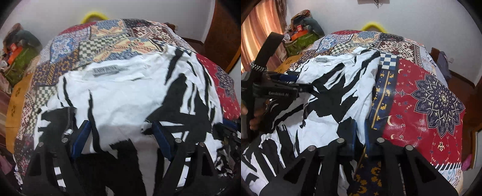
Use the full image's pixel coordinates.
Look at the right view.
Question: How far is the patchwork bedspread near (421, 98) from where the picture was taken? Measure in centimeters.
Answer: 11.8 cm from the camera.

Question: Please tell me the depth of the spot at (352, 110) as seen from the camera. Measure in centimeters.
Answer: 12.3 cm from the camera.

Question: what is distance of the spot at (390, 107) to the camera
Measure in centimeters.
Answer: Its depth is about 12.5 cm.

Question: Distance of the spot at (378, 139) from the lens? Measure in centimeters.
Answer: 8.1 cm.

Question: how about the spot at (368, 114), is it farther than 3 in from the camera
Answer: Yes

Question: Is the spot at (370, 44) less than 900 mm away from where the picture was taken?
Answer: Yes

